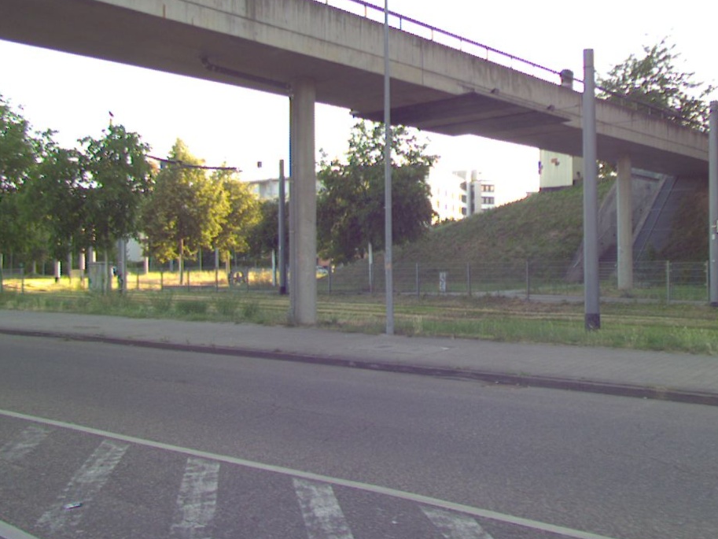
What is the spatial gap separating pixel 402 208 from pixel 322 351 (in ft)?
69.3

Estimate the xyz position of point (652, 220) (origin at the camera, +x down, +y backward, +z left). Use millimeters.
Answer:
(-2427, -39569, -15137)

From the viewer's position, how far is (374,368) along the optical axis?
12.4 m

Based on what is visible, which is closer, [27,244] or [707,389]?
[707,389]

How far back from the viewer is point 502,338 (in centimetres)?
1463

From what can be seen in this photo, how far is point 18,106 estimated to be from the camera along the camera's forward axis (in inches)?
1255

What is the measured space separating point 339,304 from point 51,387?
74.1 feet

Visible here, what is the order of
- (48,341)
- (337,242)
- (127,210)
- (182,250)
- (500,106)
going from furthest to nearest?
(182,250), (337,242), (127,210), (500,106), (48,341)

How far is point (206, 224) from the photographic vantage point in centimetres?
5739

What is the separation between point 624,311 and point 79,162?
18.0 meters

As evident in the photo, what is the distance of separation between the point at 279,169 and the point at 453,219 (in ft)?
66.4

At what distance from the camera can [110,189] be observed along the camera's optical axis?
25.5 meters

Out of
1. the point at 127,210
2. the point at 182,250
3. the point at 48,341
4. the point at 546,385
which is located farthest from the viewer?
the point at 182,250

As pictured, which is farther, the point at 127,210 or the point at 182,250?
the point at 182,250

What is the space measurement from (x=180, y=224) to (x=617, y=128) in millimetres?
36331

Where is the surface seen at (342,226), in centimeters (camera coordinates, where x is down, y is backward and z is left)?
(-211, -3900, 76)

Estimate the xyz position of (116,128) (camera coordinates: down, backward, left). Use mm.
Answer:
(-4539, -26381, 7988)

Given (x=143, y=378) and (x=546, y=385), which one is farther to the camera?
(x=143, y=378)

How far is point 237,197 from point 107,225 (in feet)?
123

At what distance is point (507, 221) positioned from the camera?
46.5 meters

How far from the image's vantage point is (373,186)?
3456cm

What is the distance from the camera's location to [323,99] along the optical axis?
21.4 m

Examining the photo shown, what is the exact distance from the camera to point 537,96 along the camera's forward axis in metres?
24.4
